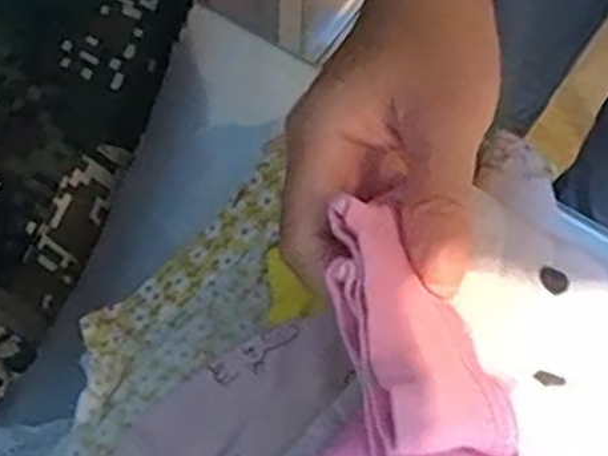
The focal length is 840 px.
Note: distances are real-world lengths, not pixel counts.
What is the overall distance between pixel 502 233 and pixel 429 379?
0.242 feet

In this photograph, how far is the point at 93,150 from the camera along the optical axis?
374 mm

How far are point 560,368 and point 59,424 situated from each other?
8.21 inches

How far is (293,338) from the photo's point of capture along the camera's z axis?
0.331 m

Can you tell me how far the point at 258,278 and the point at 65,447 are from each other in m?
0.104

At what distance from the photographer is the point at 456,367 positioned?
0.234 metres

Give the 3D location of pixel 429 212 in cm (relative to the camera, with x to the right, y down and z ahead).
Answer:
(3.8, -0.5, 25.9)

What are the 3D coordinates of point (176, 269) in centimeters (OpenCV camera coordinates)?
(-5.7, 1.8, 37.2)

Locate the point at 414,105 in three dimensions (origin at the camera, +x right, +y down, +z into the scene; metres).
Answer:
(0.034, -0.039, 0.264)

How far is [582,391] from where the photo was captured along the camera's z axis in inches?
9.32

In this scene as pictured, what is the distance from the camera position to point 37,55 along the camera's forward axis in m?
0.379

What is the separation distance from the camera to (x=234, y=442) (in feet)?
1.012

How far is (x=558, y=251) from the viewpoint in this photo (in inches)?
10.91

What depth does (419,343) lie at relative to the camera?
0.238 metres

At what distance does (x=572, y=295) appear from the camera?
263 millimetres
